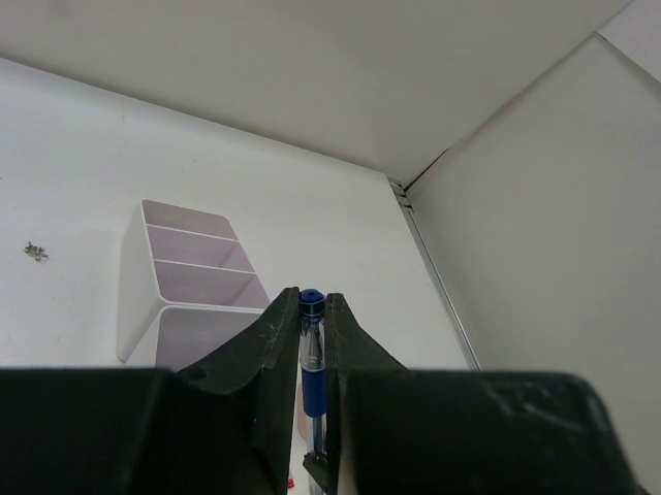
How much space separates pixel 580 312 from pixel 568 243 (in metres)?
0.12

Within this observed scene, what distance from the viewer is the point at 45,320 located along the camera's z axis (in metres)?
0.35

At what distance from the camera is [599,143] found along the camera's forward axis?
2.177 ft

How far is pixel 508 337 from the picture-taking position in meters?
0.76

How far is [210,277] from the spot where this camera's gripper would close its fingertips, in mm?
227

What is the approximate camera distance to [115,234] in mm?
433

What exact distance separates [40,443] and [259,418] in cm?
4.0

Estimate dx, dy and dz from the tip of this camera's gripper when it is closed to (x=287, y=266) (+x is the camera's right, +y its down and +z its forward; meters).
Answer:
(-0.049, 0.001, 0.412)

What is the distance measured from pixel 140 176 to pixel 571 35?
72.0 centimetres

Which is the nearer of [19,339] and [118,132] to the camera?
[19,339]

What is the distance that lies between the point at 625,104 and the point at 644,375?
426 mm

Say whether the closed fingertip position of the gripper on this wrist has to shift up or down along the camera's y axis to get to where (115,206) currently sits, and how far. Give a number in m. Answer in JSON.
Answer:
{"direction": "up", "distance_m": 0.070}

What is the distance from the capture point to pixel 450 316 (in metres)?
0.78

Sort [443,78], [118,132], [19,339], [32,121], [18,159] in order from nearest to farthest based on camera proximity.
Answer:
[19,339]
[18,159]
[32,121]
[118,132]
[443,78]

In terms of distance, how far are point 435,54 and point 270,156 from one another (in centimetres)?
30.9

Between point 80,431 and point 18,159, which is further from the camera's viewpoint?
point 18,159

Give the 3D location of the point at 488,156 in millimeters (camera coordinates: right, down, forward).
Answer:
(326, -197, 813)

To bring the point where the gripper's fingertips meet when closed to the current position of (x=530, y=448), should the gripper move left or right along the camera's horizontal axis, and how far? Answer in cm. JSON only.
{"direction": "right", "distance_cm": 2.1}

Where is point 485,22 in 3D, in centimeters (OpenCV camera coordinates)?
(24.1, -35.1, 60.5)

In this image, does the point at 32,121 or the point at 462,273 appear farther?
the point at 462,273

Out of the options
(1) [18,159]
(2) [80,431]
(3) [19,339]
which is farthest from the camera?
(1) [18,159]

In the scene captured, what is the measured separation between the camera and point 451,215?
868 millimetres

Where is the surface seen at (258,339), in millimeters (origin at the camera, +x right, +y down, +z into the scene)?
(-16, 21, 96)

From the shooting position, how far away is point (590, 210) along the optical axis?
26.36 inches

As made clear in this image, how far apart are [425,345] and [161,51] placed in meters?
0.57

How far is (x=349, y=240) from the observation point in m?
0.68

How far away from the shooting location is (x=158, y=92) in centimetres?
56.2
